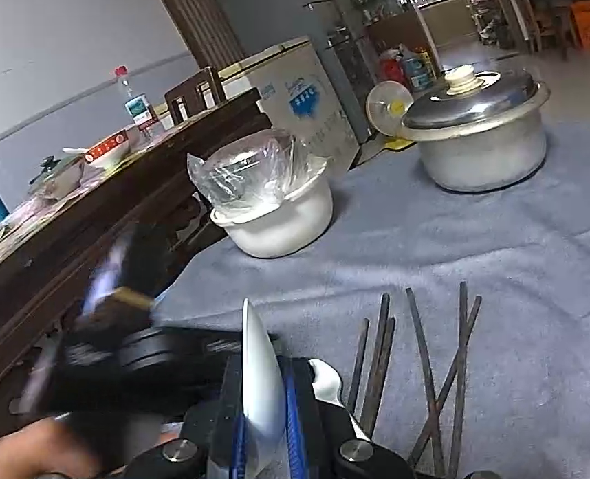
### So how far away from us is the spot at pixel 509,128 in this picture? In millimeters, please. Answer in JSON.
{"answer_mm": 439}

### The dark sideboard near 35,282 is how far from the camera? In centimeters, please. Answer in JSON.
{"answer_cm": 49.4}

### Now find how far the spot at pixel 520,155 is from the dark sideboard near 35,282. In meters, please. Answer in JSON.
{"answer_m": 0.648}

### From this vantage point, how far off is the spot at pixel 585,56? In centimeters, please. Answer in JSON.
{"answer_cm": 282.7}

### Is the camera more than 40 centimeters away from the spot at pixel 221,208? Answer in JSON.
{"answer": true}

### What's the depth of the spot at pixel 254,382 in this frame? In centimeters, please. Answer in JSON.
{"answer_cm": 11.2}

